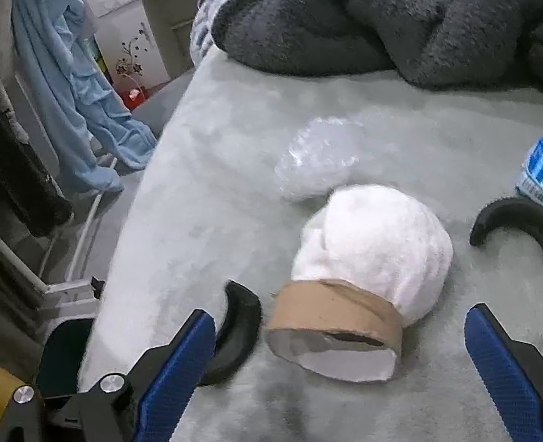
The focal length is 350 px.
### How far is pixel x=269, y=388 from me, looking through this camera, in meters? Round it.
0.14

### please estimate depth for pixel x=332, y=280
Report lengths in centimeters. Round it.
12

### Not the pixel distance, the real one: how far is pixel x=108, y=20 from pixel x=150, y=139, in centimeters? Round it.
68

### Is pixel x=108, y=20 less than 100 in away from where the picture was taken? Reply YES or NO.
YES.

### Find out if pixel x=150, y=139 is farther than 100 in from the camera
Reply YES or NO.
NO.

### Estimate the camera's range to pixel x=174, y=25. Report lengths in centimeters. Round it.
156

